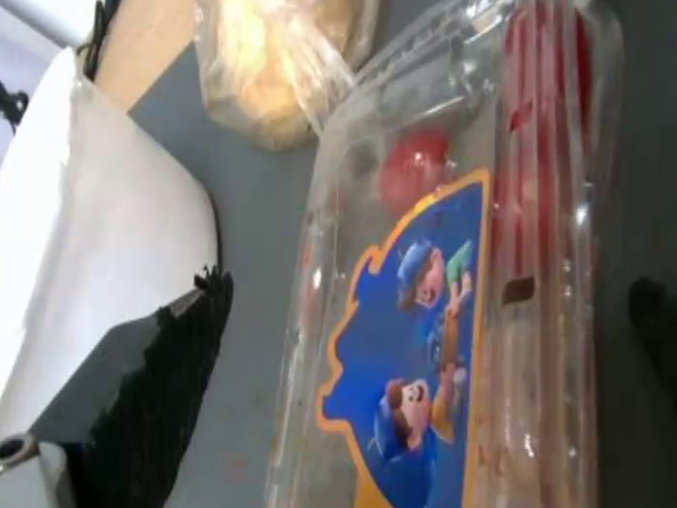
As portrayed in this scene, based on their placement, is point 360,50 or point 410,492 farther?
point 360,50

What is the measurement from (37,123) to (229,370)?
18.1 centimetres

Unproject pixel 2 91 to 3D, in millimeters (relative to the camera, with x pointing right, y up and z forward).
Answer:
(-470, 170, 728)

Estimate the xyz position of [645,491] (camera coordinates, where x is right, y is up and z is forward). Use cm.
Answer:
(7.5, -4.4, 10.6)

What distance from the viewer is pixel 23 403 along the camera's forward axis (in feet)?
0.632

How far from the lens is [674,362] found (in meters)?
0.096

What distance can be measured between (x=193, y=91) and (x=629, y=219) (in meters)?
0.346

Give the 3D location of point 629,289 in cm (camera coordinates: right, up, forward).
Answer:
(7.8, -0.7, 11.8)

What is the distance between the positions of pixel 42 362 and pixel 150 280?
2.15 inches

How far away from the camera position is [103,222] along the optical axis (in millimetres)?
225

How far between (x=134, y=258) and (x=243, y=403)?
76 millimetres

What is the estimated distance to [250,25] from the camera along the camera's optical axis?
0.736ft

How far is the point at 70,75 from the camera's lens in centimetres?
26.7

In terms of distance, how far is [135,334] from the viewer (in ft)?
0.320

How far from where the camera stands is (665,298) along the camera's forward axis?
0.332 feet

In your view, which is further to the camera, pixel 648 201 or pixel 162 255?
pixel 162 255

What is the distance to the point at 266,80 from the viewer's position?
23.1 cm

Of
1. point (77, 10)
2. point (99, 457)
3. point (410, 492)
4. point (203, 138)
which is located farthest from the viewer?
point (77, 10)

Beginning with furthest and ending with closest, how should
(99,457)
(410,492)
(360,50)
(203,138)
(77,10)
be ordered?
(77,10), (203,138), (360,50), (410,492), (99,457)

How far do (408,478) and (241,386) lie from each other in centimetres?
15.8

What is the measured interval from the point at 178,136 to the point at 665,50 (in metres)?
0.346

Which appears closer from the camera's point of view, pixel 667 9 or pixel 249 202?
pixel 667 9

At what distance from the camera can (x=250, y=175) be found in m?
0.301
